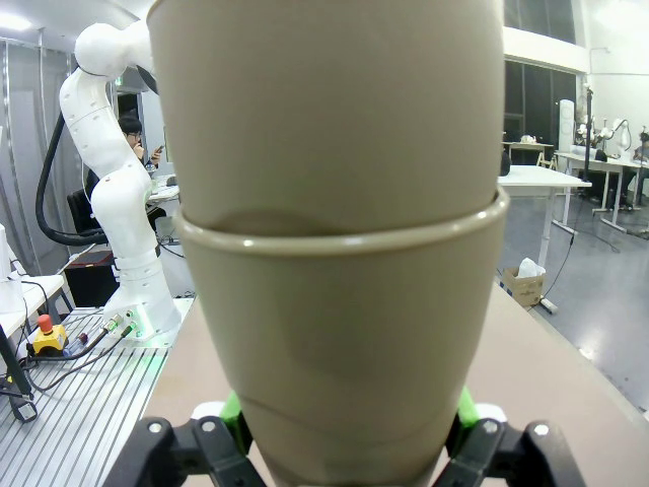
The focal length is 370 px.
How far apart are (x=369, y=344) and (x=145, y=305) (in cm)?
83.3

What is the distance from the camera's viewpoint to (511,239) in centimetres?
323.6

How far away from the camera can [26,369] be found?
0.639 m

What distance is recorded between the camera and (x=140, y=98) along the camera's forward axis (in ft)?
15.623

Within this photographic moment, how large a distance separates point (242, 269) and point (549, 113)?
684.4 cm

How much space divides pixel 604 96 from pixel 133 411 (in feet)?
22.794

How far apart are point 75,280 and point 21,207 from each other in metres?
1.764

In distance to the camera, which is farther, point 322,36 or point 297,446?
point 297,446

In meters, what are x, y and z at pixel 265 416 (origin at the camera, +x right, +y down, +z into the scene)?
(-0.015, 0.039, 0.081)

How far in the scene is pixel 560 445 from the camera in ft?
0.235

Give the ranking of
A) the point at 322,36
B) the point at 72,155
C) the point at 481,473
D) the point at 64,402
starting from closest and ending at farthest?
the point at 322,36, the point at 481,473, the point at 64,402, the point at 72,155

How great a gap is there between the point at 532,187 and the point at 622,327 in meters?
1.151

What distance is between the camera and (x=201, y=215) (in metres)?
0.063

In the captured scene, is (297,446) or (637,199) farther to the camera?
(637,199)

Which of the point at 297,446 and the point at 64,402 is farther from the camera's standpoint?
the point at 64,402

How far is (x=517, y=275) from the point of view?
2.221 metres

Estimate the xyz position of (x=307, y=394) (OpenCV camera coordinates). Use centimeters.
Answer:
(-0.4, 2.9, 7.2)

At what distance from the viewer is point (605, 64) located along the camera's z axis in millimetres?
4180

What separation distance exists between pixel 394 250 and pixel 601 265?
353.1cm

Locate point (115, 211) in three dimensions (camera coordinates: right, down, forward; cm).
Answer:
(-41.6, -8.9, 63.4)

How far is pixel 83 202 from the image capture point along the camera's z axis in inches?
104.51

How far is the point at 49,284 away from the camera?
2.839 feet

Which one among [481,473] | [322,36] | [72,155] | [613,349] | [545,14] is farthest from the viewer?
[545,14]
